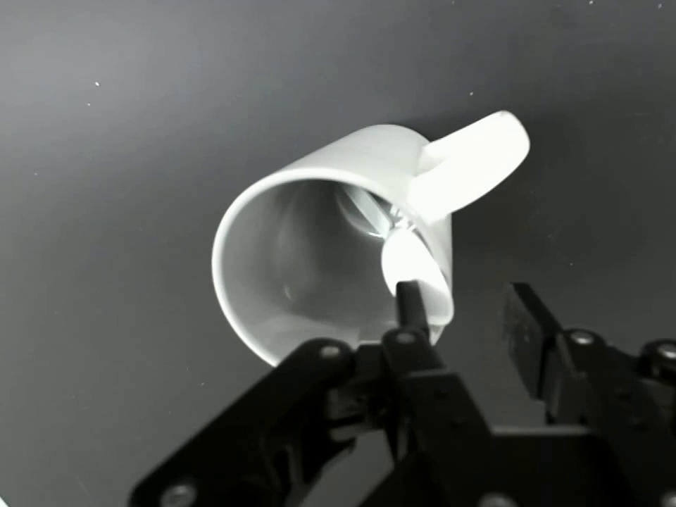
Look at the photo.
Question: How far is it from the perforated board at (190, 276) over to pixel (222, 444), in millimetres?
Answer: I don't see any perforated board in this image.

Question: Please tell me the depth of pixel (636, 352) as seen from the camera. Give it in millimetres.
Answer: 291 mm

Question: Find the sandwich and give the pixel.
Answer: I don't see a sandwich.

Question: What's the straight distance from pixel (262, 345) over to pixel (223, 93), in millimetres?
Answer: 165 mm

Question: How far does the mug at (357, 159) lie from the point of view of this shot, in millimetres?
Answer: 188 mm

